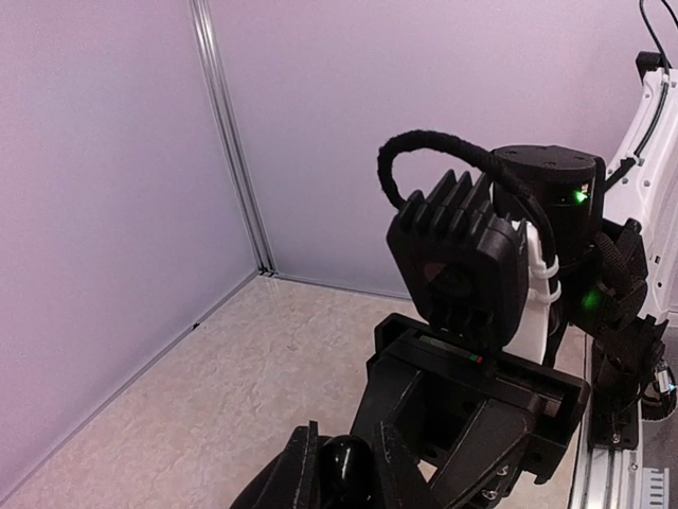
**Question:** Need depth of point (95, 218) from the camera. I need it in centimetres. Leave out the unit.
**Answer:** 55.9

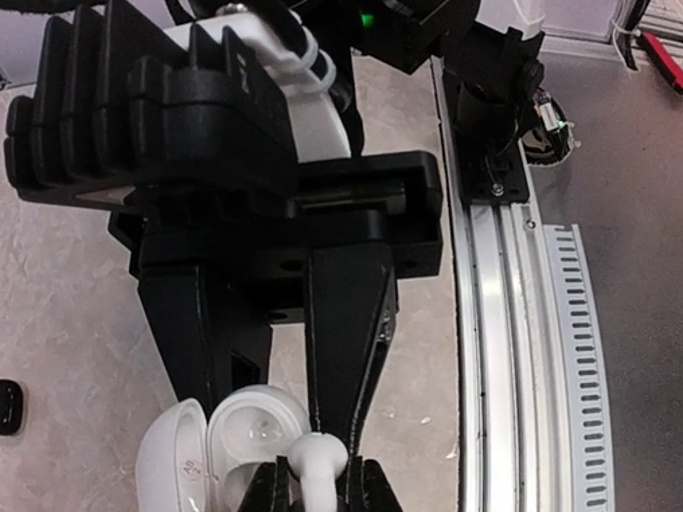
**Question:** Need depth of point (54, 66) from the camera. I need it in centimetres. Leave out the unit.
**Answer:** 4.9

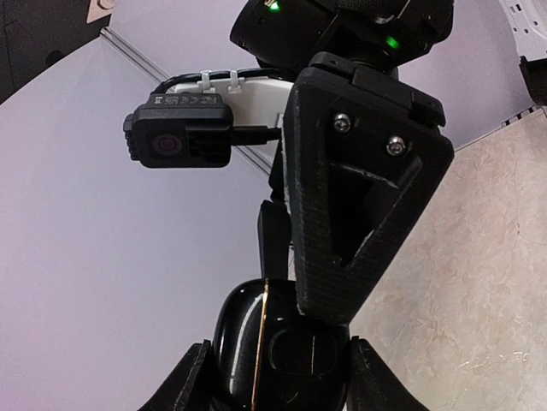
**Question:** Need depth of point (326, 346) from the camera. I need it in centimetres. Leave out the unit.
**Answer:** 8.2

